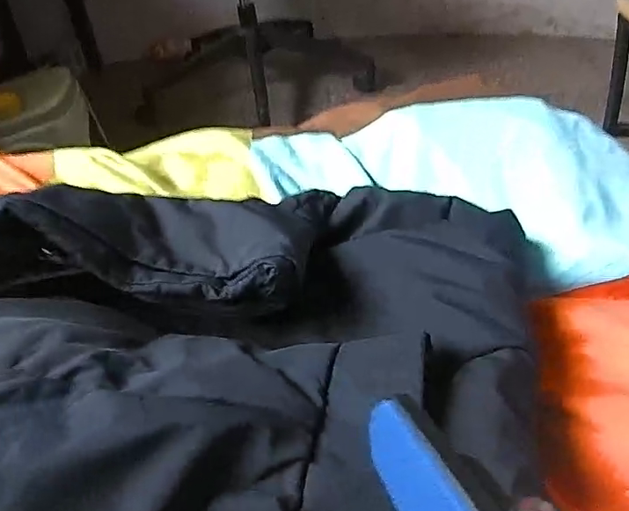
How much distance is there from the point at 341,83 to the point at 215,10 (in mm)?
532

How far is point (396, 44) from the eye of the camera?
1.651 meters

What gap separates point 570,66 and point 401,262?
159.1 centimetres

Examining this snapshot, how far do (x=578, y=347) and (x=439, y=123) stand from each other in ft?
0.654

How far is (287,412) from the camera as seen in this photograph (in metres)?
0.196

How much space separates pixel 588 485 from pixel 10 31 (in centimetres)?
198.9

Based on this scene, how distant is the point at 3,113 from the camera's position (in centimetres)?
80.6

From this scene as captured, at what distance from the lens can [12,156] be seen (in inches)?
19.03

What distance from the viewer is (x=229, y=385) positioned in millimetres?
206

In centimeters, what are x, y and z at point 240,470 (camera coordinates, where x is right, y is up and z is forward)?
(-2.2, -7.2, 17.1)

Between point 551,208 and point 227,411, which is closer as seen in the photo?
point 227,411

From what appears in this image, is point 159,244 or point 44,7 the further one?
point 44,7

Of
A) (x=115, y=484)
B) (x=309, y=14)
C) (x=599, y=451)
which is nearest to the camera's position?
(x=115, y=484)

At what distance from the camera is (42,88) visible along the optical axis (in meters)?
0.898

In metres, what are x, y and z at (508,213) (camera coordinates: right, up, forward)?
(0.123, 0.025, 0.323)

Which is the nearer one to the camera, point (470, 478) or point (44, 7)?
point (470, 478)

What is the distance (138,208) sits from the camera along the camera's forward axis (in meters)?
0.278

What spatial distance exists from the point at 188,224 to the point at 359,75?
1233mm

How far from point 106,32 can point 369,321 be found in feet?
5.824

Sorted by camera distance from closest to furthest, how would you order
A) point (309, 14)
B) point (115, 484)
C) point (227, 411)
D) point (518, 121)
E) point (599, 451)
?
point (115, 484)
point (227, 411)
point (599, 451)
point (518, 121)
point (309, 14)

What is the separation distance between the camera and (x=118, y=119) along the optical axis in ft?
4.718

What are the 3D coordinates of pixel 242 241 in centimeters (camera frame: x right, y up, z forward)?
(-3.6, 0.7, 26.9)

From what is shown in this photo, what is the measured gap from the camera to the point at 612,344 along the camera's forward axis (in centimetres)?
26.8
